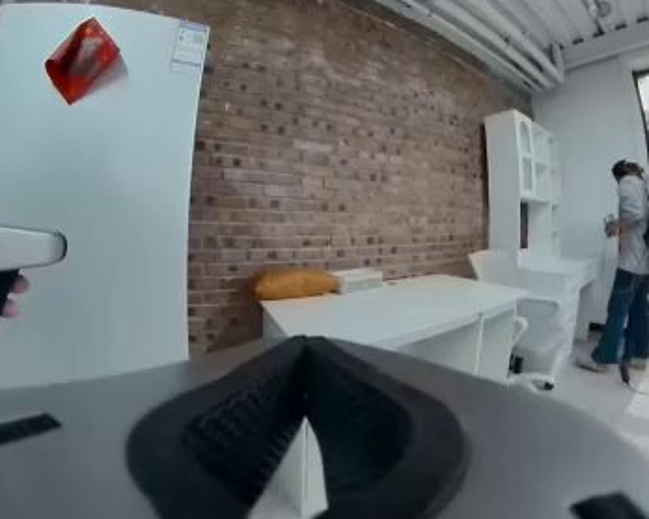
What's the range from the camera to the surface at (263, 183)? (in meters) 1.222 metres or so.
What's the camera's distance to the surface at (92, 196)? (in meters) 0.438 metres or so.
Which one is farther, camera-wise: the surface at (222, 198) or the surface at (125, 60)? I'd go with the surface at (222, 198).
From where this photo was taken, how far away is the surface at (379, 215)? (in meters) It's roughly 1.569 metres from the lens.
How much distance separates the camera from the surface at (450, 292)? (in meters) The camera is 1.399 metres from the surface at (450, 292).
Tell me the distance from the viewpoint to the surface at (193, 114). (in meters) I'd estimate 0.504 metres.
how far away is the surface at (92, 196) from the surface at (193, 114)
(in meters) They're about 0.266 metres apart.
